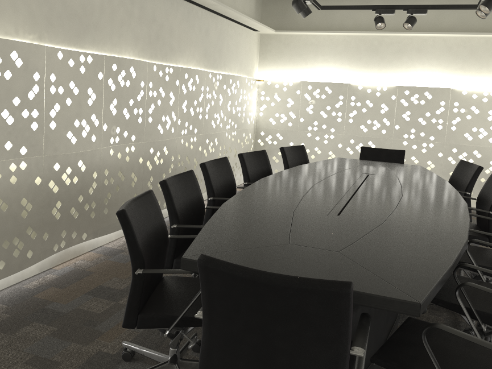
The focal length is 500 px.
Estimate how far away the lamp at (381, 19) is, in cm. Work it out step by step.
Edge pixels: (375, 11), (395, 11)
Real size ~ 18.8 cm
Size in pixels = 395 - 375 = 20 px
Distance = focal length * real size / size in pixels = 500 * 18.8 / 20 = 470.0 cm
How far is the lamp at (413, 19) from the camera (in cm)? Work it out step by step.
Edge pixels: (425, 9), (405, 29)
Real size ~ 26.1 cm
Size in pixels = sqrt((425 - 405)**2 + (29 - 9)**2) = 28 px
Distance = focal length * real size / size in pixels = 500 * 26.1 / 28 = 466.1 cm
